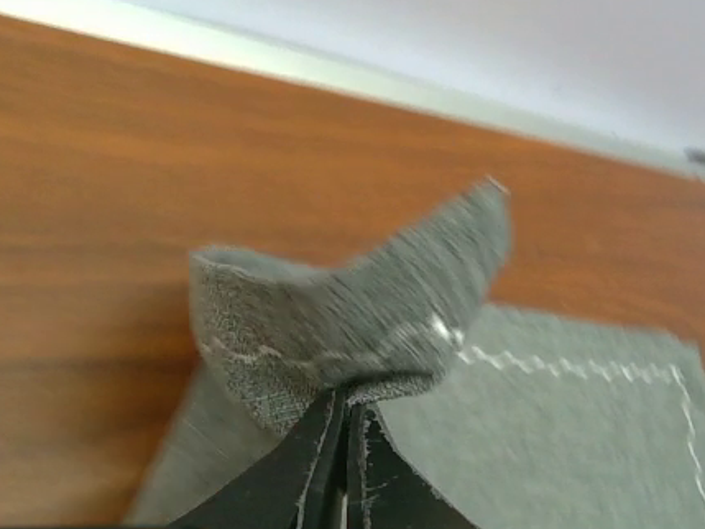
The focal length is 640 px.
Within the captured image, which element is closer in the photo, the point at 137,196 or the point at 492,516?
the point at 137,196

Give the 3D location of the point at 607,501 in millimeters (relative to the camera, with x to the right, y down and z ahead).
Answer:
(132, 123, 317)

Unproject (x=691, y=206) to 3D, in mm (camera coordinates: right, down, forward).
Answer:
(274, -47, 507)

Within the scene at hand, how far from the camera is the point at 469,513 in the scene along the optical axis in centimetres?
26.8

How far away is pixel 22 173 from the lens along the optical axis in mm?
230

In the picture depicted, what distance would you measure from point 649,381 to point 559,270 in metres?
0.088

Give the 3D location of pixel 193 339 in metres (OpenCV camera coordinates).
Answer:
(-0.059, 0.028, 0.238)

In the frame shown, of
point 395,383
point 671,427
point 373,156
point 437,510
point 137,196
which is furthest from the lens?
point 671,427

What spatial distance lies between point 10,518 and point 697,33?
451 millimetres

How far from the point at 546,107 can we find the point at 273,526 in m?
0.428

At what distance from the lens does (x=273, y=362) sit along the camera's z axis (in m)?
0.155

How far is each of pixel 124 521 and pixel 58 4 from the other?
20.7 cm

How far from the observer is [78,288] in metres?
0.224

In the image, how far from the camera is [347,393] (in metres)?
0.143

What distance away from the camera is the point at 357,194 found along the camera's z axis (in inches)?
12.32

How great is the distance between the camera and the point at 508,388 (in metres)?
0.310

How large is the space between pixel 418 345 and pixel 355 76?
237 millimetres

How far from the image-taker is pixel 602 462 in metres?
0.327

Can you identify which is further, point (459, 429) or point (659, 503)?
point (659, 503)

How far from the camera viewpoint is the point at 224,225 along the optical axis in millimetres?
266

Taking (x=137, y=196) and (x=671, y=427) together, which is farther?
(x=671, y=427)

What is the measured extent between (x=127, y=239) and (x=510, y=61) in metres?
0.267

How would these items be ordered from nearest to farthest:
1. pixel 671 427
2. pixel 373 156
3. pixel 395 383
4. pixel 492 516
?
pixel 395 383, pixel 492 516, pixel 373 156, pixel 671 427
